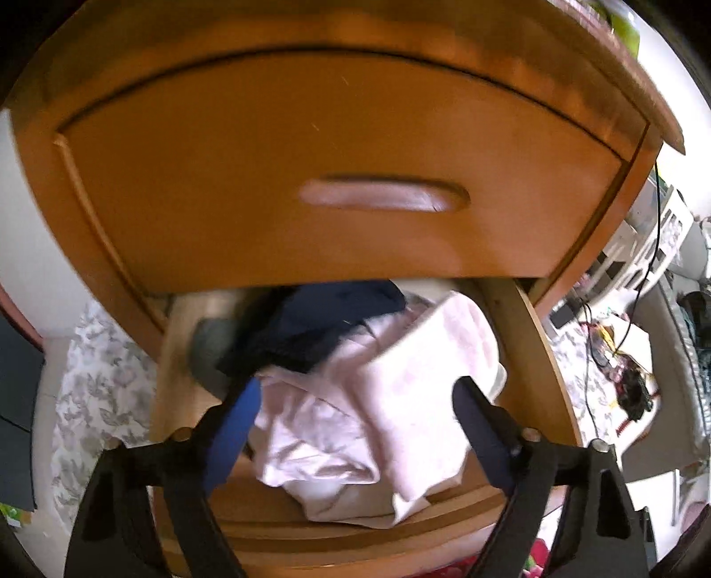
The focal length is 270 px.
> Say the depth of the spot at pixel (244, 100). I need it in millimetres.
79 mm from the camera.
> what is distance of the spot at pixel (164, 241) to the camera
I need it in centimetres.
12.7 cm.
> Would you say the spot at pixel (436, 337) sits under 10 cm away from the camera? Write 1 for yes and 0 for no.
0
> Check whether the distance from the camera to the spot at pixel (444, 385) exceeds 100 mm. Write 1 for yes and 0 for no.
1
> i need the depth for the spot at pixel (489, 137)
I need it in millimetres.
Somewhere near 104 mm.
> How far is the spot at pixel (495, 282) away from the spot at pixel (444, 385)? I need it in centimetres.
17.8 cm or so.
